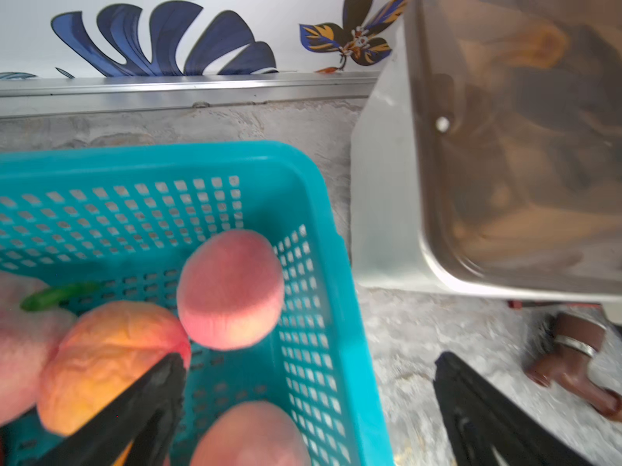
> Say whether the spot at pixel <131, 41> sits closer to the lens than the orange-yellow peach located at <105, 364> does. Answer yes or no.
no
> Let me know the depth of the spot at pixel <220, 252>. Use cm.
16.5 cm
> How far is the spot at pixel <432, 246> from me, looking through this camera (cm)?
13.0 cm
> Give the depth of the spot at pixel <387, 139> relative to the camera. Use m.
0.187 m
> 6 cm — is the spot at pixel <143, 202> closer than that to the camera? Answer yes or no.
no
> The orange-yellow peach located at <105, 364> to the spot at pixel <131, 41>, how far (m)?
0.261 m
